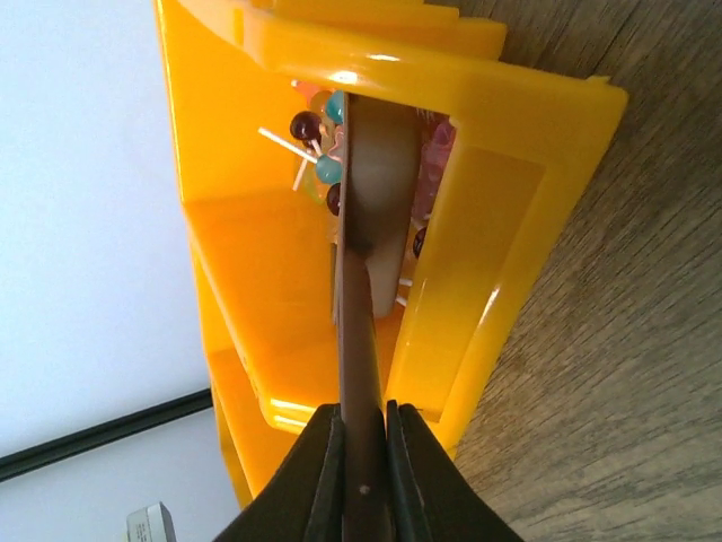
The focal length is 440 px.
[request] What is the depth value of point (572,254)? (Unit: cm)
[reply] 12cm, roughly.
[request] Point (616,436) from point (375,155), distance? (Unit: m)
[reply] 0.11m
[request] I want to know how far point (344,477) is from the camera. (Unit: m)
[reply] The depth is 0.08m.
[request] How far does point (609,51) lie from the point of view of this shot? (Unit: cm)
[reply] 10cm, roughly.
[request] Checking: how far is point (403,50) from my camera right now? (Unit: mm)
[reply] 87mm from the camera.
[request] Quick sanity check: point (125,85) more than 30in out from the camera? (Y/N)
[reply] N
